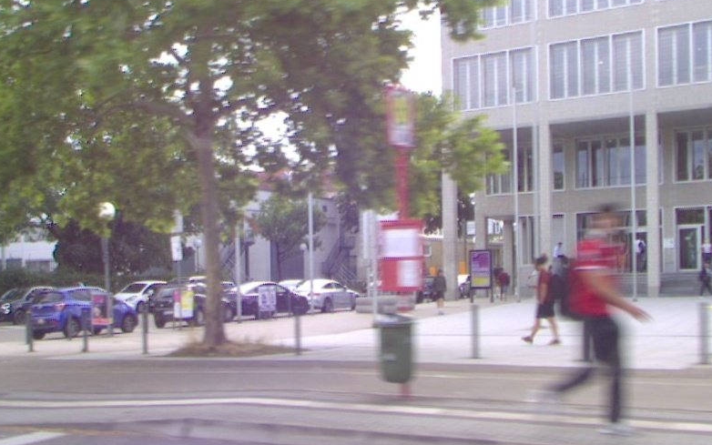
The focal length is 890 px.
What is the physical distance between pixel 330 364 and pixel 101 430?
15.2ft

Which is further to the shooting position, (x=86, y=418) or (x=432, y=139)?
(x=432, y=139)

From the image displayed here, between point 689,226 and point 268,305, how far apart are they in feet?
92.8

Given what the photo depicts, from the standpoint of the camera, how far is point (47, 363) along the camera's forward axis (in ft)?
51.3

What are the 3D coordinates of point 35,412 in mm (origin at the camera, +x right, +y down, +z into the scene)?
(-3898, 2219, 10472)

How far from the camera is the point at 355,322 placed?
31962mm

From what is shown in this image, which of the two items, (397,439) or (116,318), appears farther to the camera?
(116,318)

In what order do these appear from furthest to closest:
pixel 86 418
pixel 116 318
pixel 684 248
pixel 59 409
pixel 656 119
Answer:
pixel 684 248, pixel 656 119, pixel 116 318, pixel 59 409, pixel 86 418

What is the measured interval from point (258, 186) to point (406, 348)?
32.2 feet

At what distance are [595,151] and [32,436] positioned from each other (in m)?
55.9

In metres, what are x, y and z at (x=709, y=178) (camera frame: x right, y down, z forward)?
(19.28, -2.22, 50.95)

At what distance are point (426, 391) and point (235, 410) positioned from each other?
232 centimetres

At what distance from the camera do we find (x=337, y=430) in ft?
26.2

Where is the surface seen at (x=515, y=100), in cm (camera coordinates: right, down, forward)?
(765, -563, 4458)

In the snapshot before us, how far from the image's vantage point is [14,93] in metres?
18.2

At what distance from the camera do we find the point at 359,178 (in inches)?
565

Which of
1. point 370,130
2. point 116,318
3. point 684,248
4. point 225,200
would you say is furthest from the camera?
point 684,248

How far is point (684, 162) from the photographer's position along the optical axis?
56454 mm

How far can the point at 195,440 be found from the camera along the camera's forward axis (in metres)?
8.48

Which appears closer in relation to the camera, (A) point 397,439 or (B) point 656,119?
(A) point 397,439

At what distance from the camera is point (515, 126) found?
4453 cm

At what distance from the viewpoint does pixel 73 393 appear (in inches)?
470

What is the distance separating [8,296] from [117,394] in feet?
107
